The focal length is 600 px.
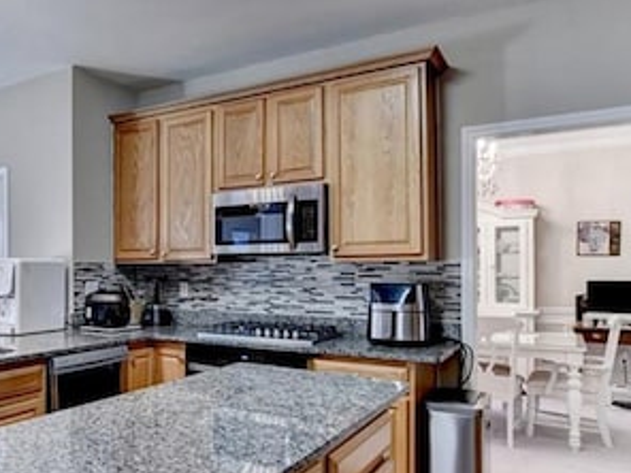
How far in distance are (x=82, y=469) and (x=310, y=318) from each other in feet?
9.27

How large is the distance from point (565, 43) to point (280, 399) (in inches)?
100

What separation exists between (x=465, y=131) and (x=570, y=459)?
2.41m

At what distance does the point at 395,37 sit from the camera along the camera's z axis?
376 cm

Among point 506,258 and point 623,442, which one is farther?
point 506,258

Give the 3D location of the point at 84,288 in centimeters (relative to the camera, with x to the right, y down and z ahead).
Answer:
(-163, 37, 394)

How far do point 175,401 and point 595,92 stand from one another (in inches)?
105

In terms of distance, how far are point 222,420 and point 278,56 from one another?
3.00 m

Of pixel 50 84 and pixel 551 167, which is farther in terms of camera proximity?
pixel 551 167

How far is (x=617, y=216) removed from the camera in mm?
7414

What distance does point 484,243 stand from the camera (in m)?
7.72

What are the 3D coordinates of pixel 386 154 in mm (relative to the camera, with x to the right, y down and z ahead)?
(347, -437, 3434)

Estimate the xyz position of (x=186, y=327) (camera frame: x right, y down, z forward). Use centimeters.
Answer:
(-94, 65, 415)

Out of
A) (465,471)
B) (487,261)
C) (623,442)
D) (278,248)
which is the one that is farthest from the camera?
(487,261)

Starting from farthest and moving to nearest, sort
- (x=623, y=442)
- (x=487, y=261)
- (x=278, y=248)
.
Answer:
1. (x=487, y=261)
2. (x=623, y=442)
3. (x=278, y=248)

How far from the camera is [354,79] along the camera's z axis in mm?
3501

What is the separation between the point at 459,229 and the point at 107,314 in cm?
224

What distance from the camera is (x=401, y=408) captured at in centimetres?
305

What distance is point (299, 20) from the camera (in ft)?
11.4

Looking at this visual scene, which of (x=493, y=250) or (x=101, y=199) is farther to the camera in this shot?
(x=493, y=250)

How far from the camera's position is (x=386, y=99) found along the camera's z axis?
3.43 meters

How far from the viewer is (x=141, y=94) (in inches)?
179

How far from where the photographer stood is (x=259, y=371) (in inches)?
87.5
